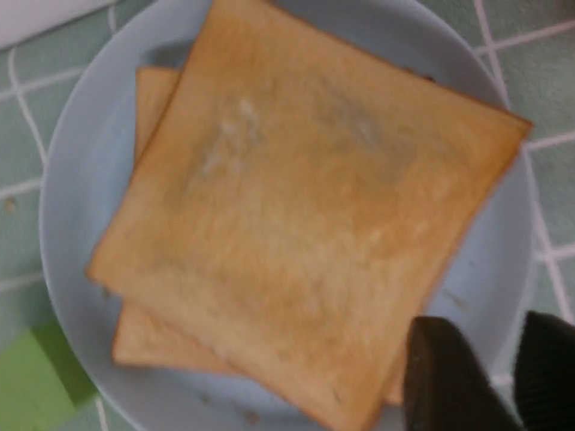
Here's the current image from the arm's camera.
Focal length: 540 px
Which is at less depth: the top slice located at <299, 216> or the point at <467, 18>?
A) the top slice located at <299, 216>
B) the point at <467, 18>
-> A
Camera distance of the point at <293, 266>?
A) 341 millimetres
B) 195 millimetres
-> B
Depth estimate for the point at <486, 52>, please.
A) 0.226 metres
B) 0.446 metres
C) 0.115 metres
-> A
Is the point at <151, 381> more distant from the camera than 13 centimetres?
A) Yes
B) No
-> A
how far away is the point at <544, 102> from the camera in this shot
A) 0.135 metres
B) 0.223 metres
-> B
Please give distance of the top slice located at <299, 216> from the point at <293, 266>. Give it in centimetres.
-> 1.8 centimetres
